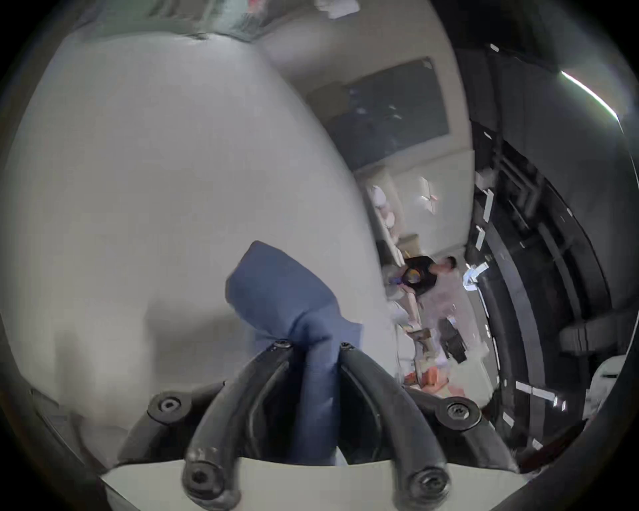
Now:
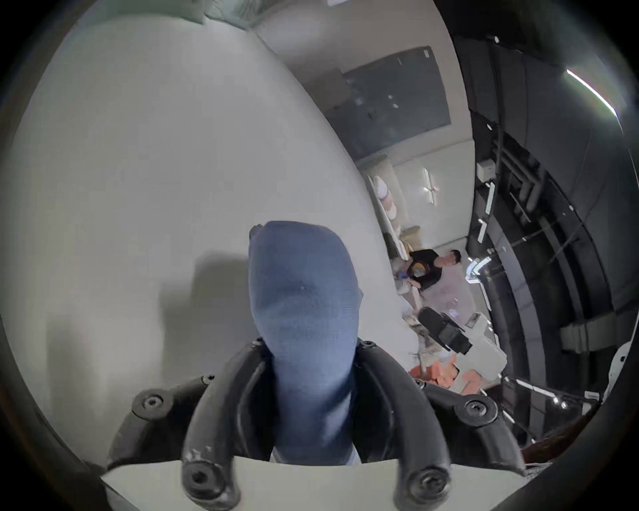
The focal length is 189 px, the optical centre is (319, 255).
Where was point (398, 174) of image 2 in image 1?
[396, 184]
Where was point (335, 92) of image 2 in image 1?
[332, 101]
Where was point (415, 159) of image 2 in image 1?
[414, 169]
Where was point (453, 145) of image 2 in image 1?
[452, 154]
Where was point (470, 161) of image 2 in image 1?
[469, 169]
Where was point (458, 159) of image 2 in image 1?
[457, 168]
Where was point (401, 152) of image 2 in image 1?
[400, 161]
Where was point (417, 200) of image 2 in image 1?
[415, 208]
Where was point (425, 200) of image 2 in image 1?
[423, 208]
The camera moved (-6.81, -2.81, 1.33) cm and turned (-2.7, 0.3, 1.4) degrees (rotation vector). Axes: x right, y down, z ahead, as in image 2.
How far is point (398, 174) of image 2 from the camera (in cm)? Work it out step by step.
Same point in image 1: (396, 184)
Lens distortion: too large to triangulate
Depth by eye ≈ 322.5 cm
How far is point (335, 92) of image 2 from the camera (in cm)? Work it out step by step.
Same point in image 1: (332, 101)
Lens distortion: too large to triangulate
Depth by eye ≈ 138.6 cm
